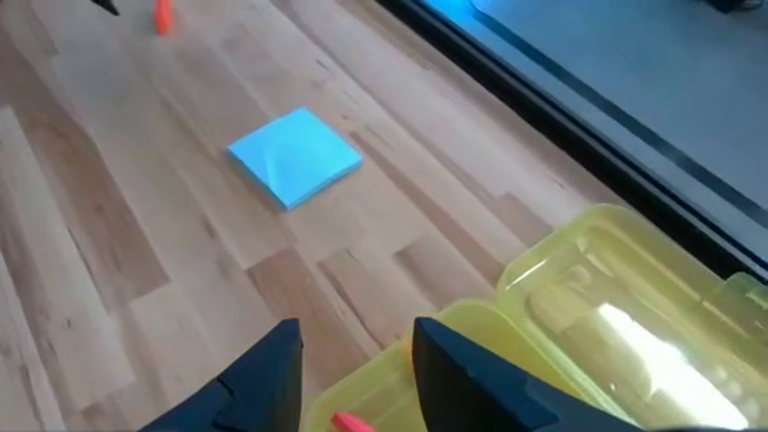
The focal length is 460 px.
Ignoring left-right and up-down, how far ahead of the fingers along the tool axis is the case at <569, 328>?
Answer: 16.6 centimetres
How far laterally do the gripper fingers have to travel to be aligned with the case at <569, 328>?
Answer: right by 14.8 centimetres
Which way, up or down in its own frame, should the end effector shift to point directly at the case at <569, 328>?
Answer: down
